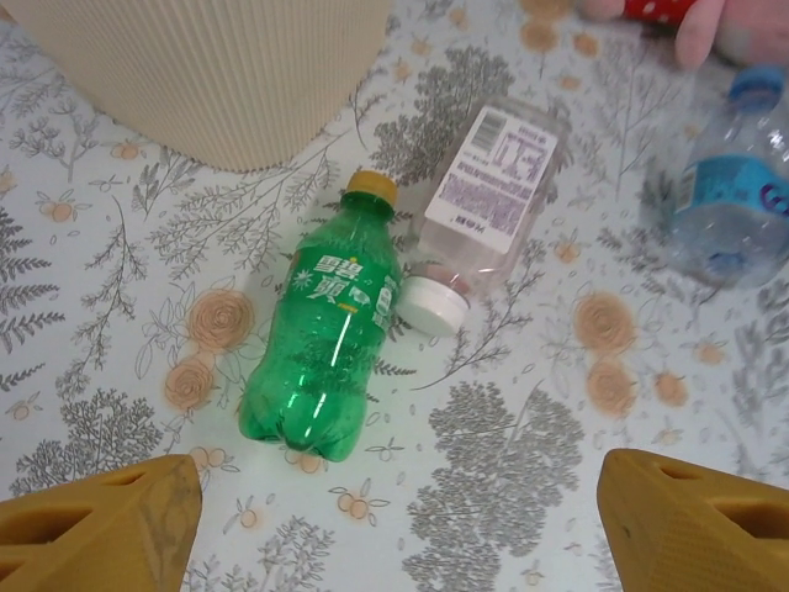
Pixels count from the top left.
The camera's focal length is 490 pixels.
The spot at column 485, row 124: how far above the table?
Around 4.2 cm
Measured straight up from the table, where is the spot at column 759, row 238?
Around 4.0 cm
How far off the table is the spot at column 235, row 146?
Around 3.1 cm
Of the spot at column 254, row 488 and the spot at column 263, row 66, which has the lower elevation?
The spot at column 254, row 488
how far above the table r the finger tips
Around 18.6 cm
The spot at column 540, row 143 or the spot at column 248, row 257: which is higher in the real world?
The spot at column 540, row 143
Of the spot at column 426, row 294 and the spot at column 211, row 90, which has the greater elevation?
The spot at column 211, row 90
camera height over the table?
Around 28.6 cm
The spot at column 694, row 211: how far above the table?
Around 3.3 cm
